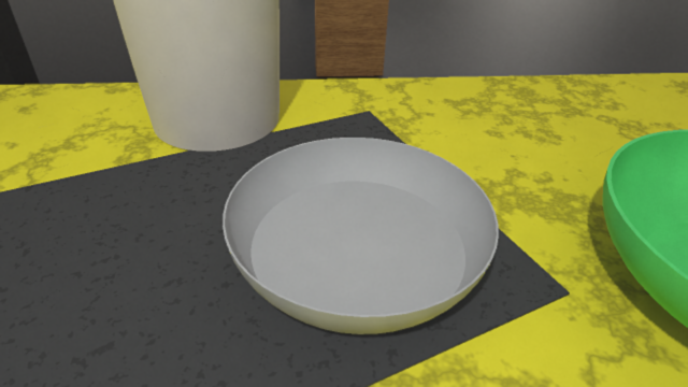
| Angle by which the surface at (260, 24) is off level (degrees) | 88° |
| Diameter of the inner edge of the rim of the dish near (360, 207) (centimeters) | 14.6 cm |
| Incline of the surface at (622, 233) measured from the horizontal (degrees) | 80° |
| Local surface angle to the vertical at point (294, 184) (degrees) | 32° |
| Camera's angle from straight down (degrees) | 52° |
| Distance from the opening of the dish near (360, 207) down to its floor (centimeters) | 2.7 cm |
